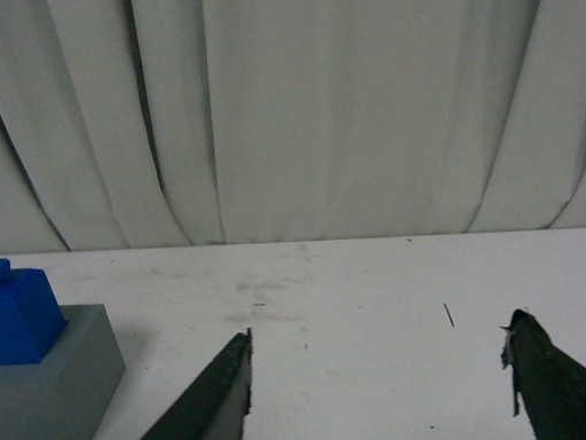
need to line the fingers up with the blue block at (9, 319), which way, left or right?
left

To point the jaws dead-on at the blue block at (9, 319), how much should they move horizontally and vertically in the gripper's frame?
left by 0.229 m, then down by 0.140 m

